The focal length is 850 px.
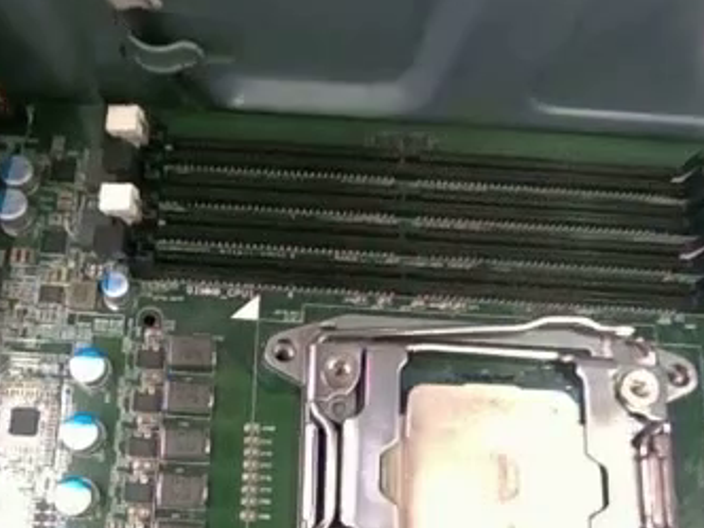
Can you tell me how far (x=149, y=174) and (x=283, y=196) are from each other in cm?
3.4

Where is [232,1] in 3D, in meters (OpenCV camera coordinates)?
(-0.026, -0.057, 0.181)

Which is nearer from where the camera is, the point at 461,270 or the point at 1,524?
the point at 1,524

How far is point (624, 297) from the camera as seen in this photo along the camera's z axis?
0.213 meters

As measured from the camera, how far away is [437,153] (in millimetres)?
218

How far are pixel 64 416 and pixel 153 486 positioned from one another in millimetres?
26

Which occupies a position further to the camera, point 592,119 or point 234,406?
point 592,119

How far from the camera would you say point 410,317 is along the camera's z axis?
0.673 feet

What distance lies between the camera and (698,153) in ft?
0.758

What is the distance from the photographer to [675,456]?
8.08 inches

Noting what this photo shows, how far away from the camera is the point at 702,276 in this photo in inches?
8.44

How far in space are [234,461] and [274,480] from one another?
10 mm

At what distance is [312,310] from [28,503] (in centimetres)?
7.9

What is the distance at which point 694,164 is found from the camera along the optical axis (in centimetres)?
21.8

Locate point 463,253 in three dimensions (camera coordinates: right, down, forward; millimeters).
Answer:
(26, -3, 211)

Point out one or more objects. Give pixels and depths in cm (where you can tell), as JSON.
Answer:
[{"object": "thin wire lever", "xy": [414, 333]}, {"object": "cpu cover", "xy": [346, 437], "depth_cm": 18.9}]

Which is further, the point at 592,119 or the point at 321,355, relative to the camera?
the point at 592,119

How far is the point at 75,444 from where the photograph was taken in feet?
0.578
